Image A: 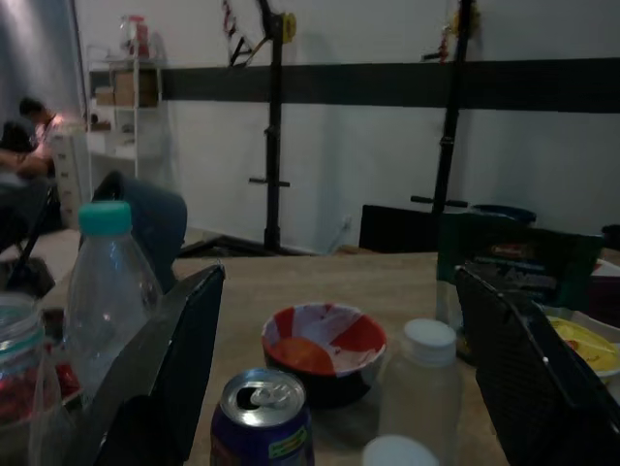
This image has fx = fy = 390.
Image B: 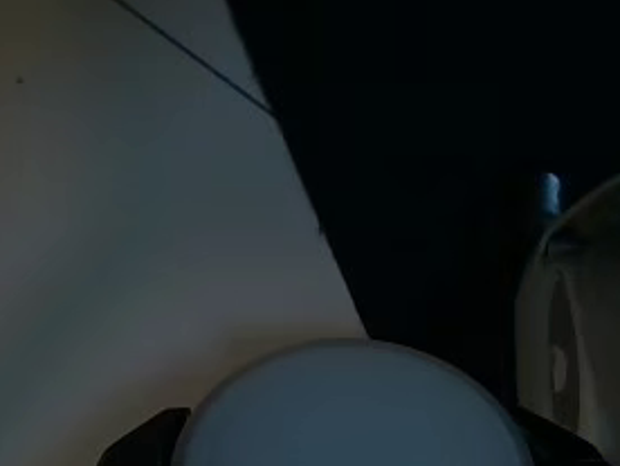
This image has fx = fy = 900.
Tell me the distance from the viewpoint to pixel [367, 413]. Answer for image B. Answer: About 8.9 cm.
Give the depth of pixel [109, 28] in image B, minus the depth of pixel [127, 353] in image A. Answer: 53.7 cm.
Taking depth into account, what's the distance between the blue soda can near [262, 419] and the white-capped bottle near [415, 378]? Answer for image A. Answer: About 11.9 cm.
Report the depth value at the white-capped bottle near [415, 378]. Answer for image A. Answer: About 28.6 cm.
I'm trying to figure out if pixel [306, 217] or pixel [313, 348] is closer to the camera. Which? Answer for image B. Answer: Pixel [313, 348].
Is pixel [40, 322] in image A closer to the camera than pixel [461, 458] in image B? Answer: No.
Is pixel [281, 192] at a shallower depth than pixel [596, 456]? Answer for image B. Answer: No.
